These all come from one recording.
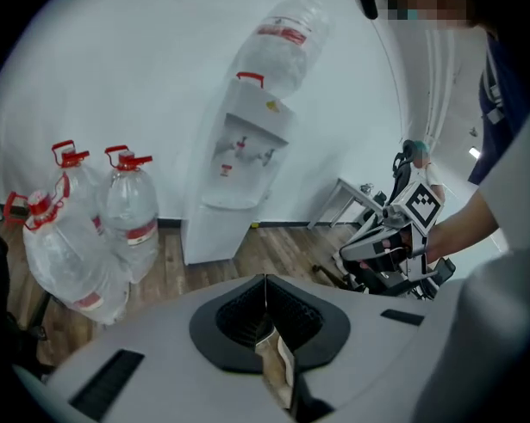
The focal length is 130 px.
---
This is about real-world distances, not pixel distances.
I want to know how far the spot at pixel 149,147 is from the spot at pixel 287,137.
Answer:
~60.7cm
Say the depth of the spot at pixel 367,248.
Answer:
~17.4cm
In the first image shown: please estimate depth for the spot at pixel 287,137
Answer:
~41.8cm
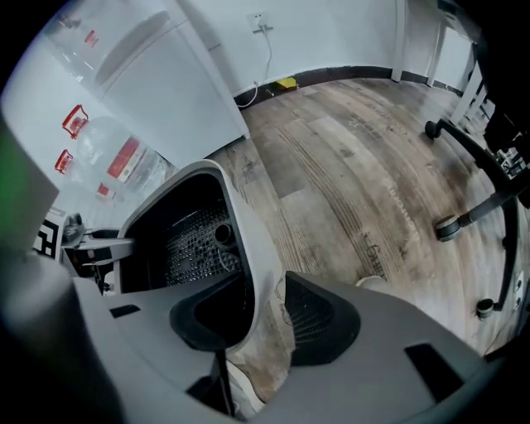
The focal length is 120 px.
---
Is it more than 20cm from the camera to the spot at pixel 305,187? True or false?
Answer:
true
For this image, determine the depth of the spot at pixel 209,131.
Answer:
~33.9cm
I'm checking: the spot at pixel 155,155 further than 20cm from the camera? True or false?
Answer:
true
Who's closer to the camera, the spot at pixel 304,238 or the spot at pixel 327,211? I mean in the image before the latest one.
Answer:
the spot at pixel 304,238
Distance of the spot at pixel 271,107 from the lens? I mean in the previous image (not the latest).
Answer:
~32.4cm
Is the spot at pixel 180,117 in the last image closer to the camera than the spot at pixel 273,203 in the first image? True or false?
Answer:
true
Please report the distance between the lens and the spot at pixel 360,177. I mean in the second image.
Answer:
~25.5cm
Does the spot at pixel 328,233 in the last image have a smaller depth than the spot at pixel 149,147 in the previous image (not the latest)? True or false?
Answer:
true
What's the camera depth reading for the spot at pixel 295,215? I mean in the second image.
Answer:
~27.2cm
